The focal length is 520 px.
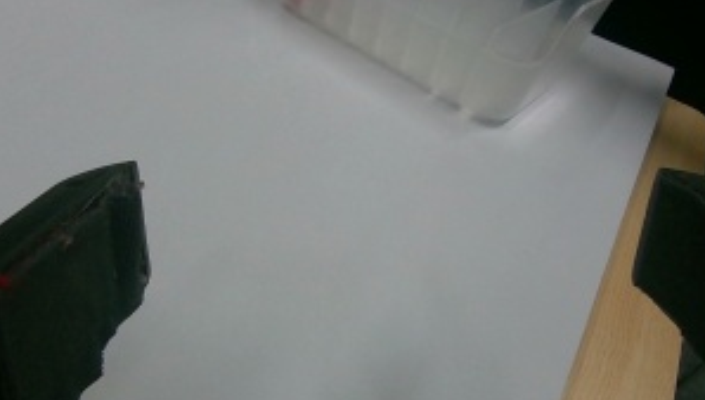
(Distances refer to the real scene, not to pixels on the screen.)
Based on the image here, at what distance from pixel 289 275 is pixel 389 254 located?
0.165 ft

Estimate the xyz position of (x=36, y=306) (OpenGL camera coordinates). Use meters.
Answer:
(-0.036, -0.012, -0.059)

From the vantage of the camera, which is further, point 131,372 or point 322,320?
point 322,320

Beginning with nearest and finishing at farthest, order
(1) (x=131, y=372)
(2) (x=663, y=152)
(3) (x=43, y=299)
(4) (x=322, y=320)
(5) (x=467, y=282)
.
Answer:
(3) (x=43, y=299) < (1) (x=131, y=372) < (4) (x=322, y=320) < (5) (x=467, y=282) < (2) (x=663, y=152)

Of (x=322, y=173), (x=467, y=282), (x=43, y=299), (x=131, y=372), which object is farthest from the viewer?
(x=322, y=173)

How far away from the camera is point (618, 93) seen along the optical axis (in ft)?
1.46

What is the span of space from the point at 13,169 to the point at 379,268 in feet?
0.57

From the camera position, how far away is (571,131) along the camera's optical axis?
37.5 centimetres

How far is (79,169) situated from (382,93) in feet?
0.65

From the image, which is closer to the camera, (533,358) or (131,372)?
(131,372)

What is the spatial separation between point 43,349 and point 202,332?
0.14 metres

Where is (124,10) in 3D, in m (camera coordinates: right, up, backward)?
(-0.166, 0.137, -0.360)

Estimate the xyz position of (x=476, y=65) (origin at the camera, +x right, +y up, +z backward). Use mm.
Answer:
(81, 88, -331)

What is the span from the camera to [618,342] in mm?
262

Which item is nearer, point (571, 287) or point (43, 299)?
point (43, 299)

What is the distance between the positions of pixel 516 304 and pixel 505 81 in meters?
0.15

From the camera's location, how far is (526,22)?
0.35 meters

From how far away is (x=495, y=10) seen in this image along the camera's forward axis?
38.4 centimetres

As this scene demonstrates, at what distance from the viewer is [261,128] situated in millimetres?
294

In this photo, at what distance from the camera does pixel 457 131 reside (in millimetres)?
341

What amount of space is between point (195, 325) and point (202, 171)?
89 mm

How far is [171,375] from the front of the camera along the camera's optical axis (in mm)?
182

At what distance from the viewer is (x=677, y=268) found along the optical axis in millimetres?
84
